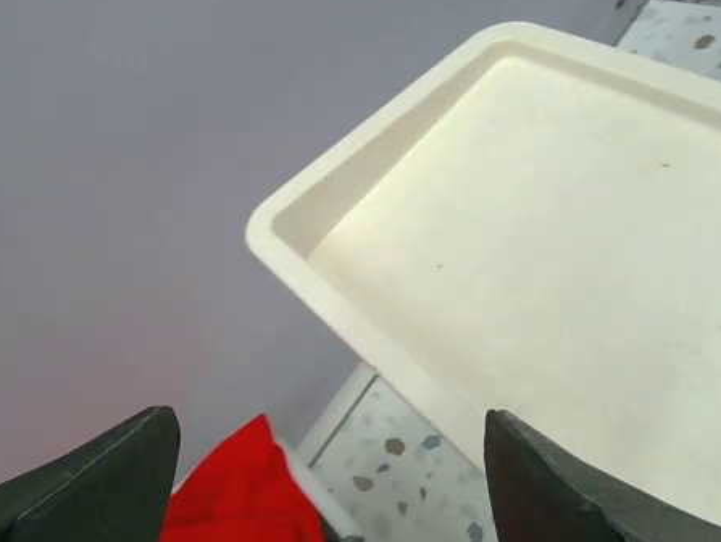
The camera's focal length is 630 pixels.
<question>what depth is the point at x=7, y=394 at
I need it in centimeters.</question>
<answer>Estimated at 36.3 cm.</answer>
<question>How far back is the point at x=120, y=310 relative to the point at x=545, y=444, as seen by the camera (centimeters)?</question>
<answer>Roughly 28.1 cm farther from the camera.</answer>
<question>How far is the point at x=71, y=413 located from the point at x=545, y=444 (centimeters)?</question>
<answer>It's about 36.4 cm.</answer>
